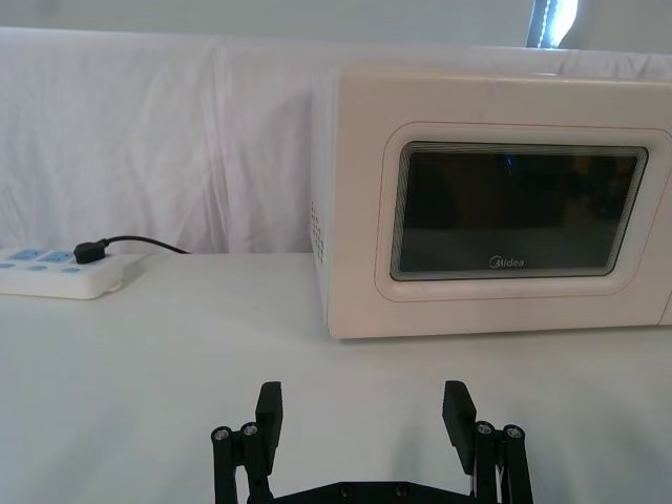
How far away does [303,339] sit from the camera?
1.379 ft

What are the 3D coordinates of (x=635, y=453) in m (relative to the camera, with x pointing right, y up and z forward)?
(0.214, -0.147, 0.297)

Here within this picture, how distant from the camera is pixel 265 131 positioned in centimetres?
63.7

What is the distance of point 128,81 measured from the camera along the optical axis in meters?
0.59

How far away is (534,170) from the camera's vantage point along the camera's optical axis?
0.36m

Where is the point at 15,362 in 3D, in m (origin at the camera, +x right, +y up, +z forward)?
(-0.294, -0.102, 0.373)

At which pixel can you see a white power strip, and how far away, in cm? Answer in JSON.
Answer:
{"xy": [58, 273], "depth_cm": 48.1}

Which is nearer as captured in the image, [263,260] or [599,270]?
[599,270]

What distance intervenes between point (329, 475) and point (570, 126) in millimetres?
329

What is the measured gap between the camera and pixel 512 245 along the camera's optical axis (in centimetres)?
39.1

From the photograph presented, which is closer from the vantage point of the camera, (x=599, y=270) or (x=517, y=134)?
(x=517, y=134)

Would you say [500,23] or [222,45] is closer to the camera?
[222,45]

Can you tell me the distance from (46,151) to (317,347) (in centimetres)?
51.7

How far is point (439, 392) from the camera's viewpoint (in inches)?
13.79

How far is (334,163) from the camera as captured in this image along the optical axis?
333 mm

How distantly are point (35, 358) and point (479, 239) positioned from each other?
16.72 inches

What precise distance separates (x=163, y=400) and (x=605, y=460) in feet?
1.09

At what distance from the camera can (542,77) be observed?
0.33m

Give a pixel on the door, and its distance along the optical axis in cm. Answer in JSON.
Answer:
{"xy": [520, 215], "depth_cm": 38.0}
